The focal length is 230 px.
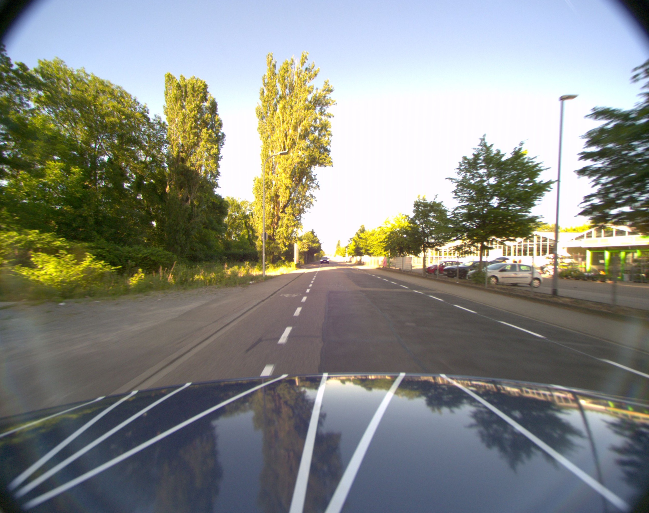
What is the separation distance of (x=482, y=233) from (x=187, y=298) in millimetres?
14393

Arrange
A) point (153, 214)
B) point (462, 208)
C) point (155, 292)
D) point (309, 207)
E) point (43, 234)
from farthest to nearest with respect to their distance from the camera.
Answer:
point (153, 214), point (309, 207), point (43, 234), point (462, 208), point (155, 292)

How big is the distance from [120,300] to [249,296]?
15.5ft

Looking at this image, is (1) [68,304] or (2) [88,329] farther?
(1) [68,304]

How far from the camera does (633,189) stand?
5307 mm

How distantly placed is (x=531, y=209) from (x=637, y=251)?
17640 mm

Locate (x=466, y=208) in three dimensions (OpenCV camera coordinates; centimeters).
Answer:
(773, -280, 1252)

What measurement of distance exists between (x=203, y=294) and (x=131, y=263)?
49.3 ft

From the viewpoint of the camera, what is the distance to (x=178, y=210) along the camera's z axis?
30.5 meters

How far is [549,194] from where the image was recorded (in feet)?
36.4

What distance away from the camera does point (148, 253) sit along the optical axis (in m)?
22.5

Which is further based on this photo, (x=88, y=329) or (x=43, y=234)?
(x=43, y=234)

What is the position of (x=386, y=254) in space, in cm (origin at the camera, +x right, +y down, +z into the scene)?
(865, -69, 3259)

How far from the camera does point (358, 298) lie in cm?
903

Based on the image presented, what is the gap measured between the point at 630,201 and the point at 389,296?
6963 mm

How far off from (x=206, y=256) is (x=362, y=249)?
3102cm

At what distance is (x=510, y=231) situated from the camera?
12.3m

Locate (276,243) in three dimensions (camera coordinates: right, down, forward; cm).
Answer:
(-643, -199, 2991)

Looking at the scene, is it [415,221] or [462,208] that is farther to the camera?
[415,221]

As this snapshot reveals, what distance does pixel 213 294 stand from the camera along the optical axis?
10.5 m

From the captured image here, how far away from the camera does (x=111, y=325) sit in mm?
5630

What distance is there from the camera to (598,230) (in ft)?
24.7

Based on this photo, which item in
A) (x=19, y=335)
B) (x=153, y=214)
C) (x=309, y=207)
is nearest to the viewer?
(x=19, y=335)
